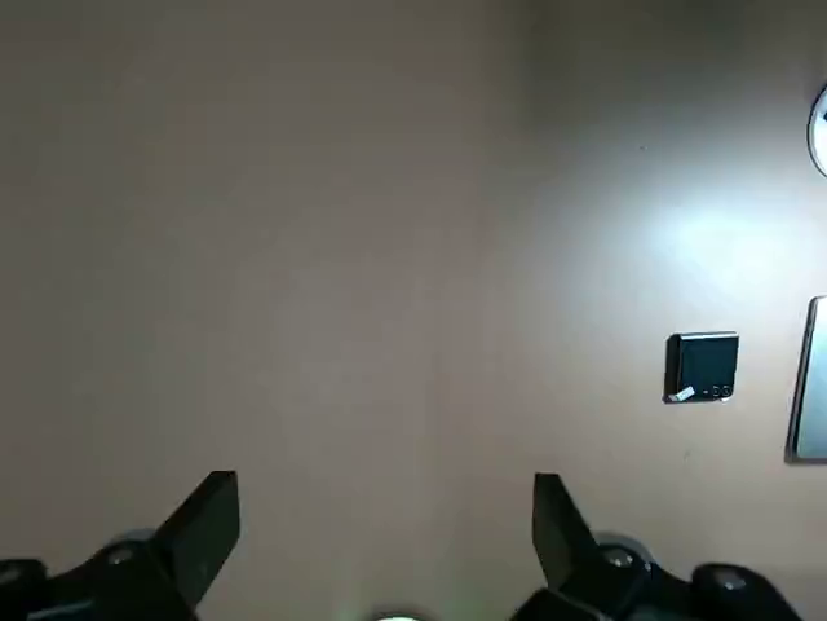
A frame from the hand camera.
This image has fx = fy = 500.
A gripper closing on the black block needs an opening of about 8.8 centimeters.
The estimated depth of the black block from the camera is 62.9 centimeters.
